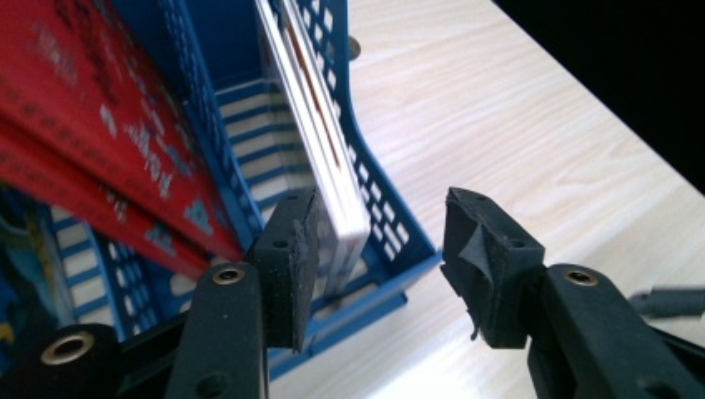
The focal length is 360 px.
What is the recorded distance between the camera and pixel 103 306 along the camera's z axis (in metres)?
0.25

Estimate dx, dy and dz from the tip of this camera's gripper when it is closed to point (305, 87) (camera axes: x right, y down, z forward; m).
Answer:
(-0.034, -0.067, 0.078)

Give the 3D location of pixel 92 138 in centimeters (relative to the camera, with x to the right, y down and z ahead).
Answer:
(-8.6, -2.0, 11.9)

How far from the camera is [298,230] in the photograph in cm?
8.4

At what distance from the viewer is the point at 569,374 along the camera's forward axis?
6.4cm

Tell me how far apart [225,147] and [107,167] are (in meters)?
0.09

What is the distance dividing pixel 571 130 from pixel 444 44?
178 mm

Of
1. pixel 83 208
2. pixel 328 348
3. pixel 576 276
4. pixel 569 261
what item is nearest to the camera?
pixel 576 276

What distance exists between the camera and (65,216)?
0.28 m

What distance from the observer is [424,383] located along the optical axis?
0.26m

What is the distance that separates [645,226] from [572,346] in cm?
39.0

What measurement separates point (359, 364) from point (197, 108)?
254 millimetres

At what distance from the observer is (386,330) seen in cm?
27.5

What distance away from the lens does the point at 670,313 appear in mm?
204

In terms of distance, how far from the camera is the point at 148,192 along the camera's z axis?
0.15 m

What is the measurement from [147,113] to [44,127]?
0.308ft

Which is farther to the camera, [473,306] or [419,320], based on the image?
[419,320]

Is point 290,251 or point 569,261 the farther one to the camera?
point 569,261

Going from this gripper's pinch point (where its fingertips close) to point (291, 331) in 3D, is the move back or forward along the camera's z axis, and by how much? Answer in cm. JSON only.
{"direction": "back", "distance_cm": 3.3}

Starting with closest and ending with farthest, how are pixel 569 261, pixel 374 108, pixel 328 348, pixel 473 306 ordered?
pixel 473 306 → pixel 328 348 → pixel 569 261 → pixel 374 108

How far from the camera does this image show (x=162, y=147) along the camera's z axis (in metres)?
0.19

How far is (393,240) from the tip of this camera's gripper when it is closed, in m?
0.15

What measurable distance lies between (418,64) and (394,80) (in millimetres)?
43

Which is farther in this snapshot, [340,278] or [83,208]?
[340,278]

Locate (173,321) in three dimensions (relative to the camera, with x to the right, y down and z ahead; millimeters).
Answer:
(-33, 23, 67)

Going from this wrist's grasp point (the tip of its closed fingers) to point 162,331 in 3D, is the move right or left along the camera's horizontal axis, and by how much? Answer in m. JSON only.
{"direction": "left", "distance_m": 0.044}

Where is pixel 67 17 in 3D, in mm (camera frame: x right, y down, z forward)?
(-116, -74, 146)
